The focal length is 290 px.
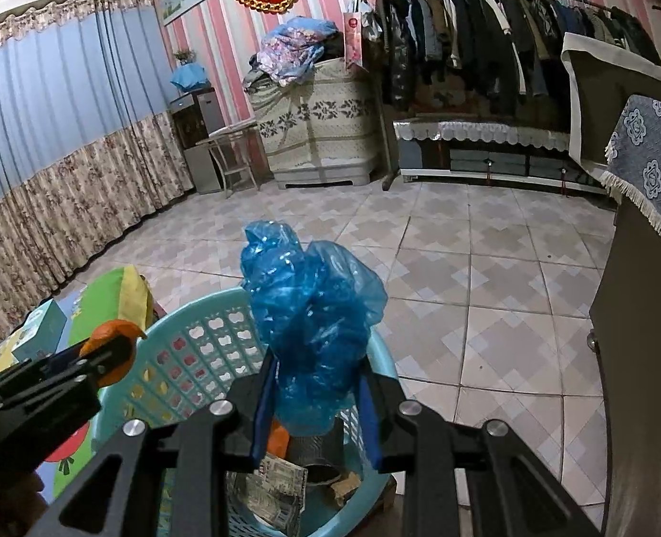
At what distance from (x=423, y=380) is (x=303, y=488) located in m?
0.536

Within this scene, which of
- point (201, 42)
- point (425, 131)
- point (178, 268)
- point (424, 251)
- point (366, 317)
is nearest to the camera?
point (366, 317)

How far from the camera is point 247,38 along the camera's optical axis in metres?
1.897

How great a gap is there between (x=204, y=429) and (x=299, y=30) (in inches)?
84.47

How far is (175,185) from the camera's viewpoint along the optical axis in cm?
260.9

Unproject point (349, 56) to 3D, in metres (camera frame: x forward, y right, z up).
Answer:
(1.370, 0.125, 1.223)

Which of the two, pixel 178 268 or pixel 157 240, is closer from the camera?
pixel 178 268

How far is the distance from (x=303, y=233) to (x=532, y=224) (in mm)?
1172

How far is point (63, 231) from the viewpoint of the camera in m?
1.652

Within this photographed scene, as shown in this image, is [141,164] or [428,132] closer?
[428,132]

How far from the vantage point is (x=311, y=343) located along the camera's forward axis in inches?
3.93

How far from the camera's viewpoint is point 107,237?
2067 mm

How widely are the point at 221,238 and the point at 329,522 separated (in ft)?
5.635

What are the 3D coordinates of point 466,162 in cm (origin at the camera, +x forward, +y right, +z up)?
(159.8, 85.0, 65.8)

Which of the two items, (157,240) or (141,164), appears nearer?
(157,240)

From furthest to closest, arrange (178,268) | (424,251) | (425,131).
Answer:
(425,131)
(178,268)
(424,251)

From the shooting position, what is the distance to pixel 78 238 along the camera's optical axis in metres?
1.800

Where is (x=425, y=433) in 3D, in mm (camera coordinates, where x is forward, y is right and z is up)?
(64, 25, -42)

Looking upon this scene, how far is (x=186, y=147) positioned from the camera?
249.0 centimetres

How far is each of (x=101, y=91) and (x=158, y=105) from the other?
667 mm

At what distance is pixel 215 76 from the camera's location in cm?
221.4

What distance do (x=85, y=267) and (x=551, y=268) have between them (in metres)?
3.173

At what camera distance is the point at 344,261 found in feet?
0.385
